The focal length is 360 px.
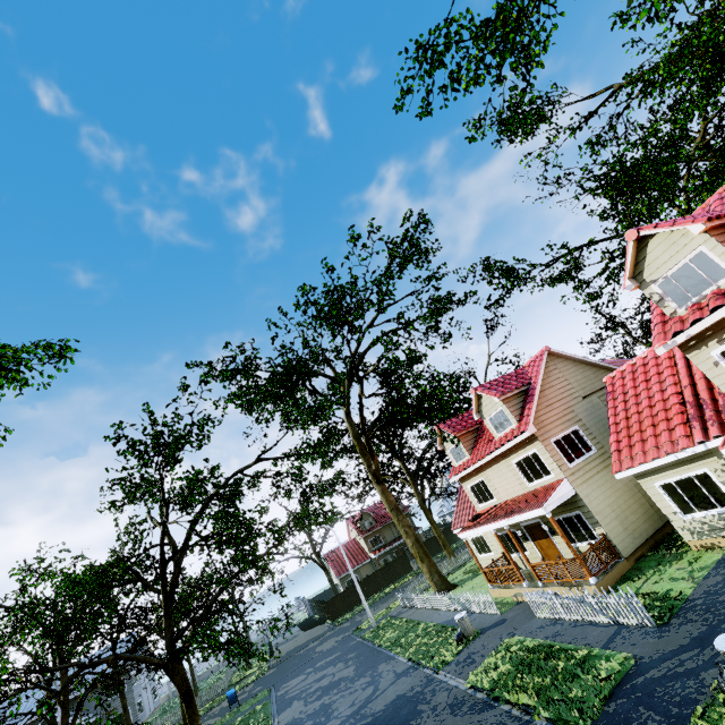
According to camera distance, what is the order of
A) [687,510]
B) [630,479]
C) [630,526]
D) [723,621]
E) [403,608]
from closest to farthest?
1. [723,621]
2. [687,510]
3. [630,526]
4. [630,479]
5. [403,608]

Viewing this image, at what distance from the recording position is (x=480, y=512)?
21.7 m

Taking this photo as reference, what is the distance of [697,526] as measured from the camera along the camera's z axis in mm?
12656

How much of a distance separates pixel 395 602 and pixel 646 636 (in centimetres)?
2764

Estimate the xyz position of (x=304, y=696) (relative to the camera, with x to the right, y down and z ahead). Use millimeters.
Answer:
(-3515, 20103, 21844)

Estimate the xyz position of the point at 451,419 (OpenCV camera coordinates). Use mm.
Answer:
(5773, 3714, 23531)

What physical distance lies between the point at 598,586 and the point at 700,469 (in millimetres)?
5643

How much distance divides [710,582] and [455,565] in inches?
963

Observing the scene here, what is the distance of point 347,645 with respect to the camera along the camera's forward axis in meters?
28.0

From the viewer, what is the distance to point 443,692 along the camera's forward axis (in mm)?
13531

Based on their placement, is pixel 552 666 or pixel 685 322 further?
pixel 552 666

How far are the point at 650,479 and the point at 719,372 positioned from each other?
5.41 metres

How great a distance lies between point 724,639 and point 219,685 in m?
45.0

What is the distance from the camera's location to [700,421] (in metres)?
11.6

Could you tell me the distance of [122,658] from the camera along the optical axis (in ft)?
37.2

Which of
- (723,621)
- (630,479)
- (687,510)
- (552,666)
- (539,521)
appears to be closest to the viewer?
(723,621)

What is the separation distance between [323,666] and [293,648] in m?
16.6

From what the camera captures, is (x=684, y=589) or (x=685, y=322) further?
(x=684, y=589)

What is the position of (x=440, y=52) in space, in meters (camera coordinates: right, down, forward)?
(2.54, -10.14, 11.86)

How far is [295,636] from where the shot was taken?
47.1m

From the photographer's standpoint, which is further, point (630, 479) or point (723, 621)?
point (630, 479)

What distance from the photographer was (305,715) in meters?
18.8

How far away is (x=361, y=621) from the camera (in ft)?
110
